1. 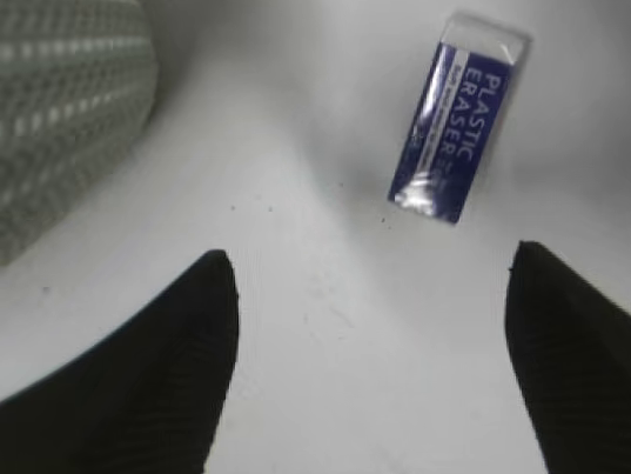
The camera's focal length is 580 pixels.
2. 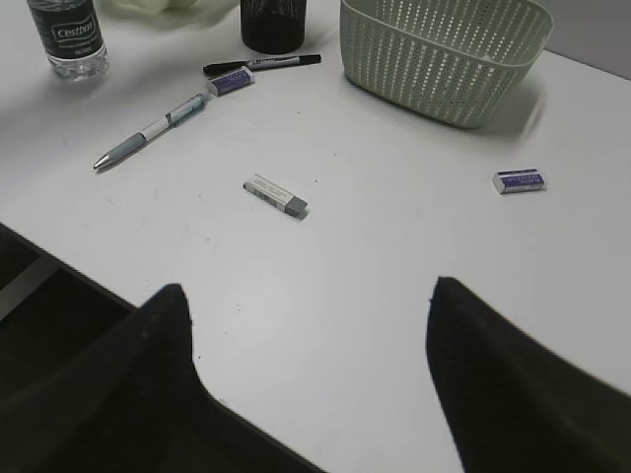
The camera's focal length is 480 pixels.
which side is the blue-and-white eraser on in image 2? right
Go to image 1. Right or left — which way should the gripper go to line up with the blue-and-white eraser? right
